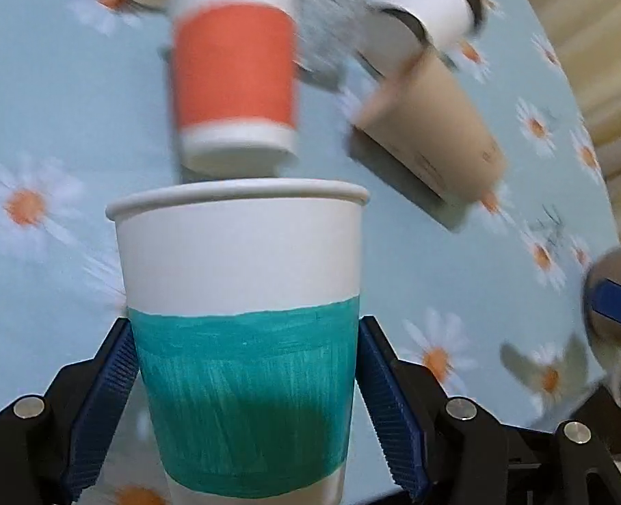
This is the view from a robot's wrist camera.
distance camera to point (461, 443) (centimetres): 7
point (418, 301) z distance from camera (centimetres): 25
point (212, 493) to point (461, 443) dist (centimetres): 6
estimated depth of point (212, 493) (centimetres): 9
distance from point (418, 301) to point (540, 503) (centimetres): 19
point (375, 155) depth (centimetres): 26
